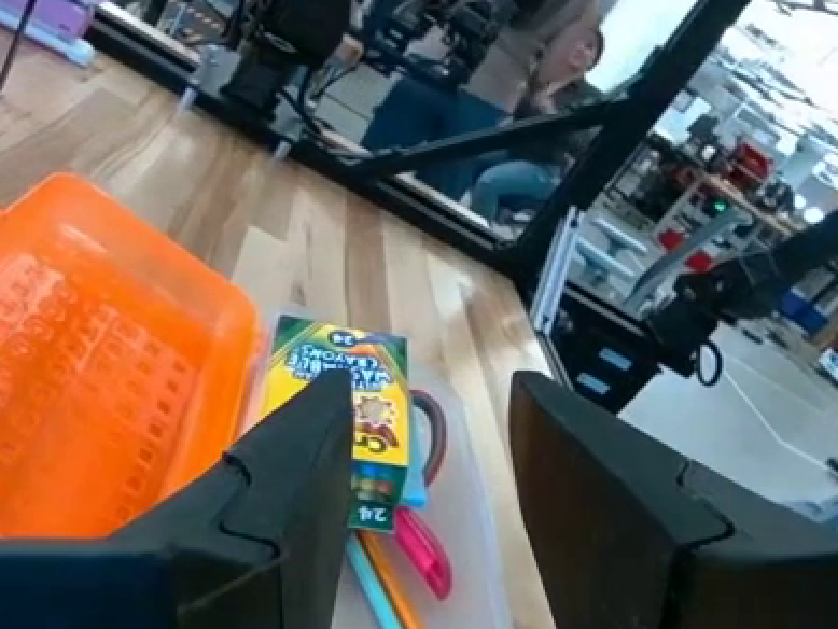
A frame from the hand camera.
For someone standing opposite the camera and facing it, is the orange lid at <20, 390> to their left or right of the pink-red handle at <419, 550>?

right

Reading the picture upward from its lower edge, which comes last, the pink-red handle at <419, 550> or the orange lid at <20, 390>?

the orange lid

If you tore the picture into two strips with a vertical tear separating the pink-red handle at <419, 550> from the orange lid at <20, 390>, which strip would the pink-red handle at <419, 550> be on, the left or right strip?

right

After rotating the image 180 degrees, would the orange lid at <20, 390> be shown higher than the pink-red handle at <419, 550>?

no

